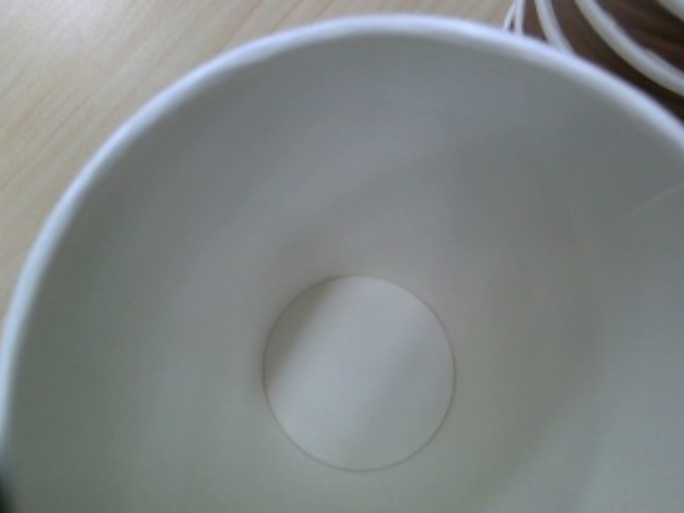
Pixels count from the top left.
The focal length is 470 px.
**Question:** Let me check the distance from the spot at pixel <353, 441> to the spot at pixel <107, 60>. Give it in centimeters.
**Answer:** Approximately 17.4 centimetres.

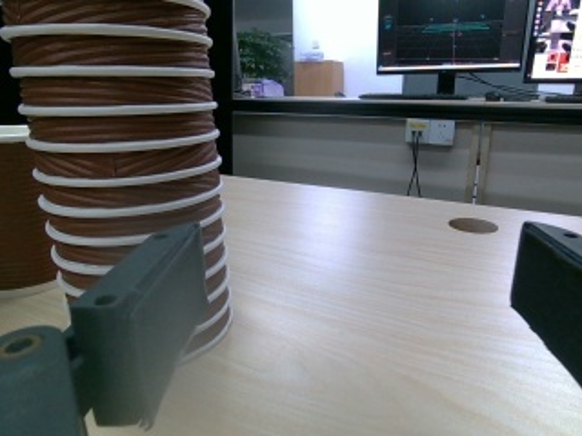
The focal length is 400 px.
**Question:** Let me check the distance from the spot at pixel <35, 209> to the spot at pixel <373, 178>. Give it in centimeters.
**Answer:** Approximately 135.9 centimetres.

